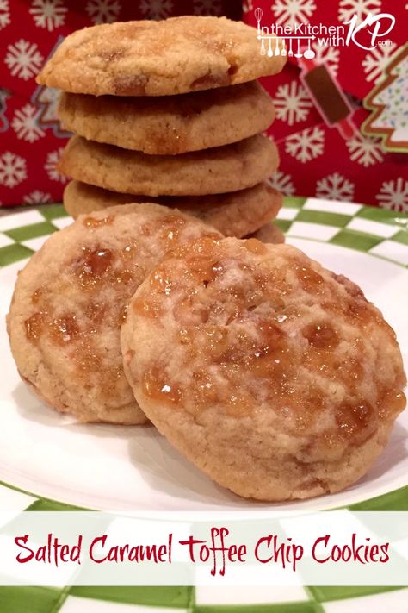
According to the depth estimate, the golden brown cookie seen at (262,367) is 26.4 centimetres from the camera.
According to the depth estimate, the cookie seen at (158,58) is 30.9 centimetres from the camera.
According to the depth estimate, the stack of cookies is 31.7 centimetres from the camera.
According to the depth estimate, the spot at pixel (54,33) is 44.7 centimetres from the camera.
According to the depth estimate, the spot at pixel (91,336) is 29.3 centimetres from the camera.
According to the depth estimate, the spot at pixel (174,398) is 26.2 centimetres from the camera.
